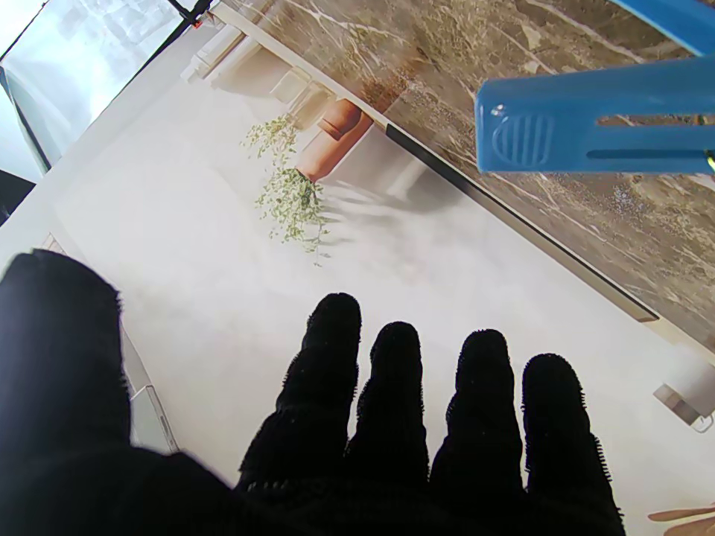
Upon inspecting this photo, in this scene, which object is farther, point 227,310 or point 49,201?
point 49,201

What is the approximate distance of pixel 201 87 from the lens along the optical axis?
0.961m

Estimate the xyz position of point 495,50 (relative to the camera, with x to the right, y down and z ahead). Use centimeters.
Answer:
(9.0, -14.0, 26.4)

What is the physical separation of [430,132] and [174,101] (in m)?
0.755

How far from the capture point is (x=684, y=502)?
0.426 meters

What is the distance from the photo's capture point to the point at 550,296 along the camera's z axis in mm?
548

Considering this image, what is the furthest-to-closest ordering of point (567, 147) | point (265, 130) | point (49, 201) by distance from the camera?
point (49, 201) → point (265, 130) → point (567, 147)

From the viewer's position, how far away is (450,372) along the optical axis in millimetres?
563

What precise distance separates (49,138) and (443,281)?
7.087 ft

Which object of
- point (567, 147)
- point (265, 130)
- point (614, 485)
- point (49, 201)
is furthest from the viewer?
point (49, 201)

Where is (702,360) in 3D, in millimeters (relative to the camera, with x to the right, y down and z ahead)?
(405, 109, 465)

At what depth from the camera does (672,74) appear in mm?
89

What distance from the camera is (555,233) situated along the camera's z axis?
0.458 metres

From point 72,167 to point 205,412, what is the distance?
0.788 m

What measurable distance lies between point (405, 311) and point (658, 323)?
31.7 centimetres

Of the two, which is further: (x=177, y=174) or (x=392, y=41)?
(x=177, y=174)

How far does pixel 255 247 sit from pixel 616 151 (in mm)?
702

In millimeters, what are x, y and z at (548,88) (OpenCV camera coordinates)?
(46, -43, 97)

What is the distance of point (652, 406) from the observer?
0.467 meters

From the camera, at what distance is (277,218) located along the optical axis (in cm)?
75.9

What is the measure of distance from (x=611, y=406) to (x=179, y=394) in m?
0.668

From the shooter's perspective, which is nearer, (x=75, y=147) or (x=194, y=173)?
(x=194, y=173)

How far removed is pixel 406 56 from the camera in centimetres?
37.9
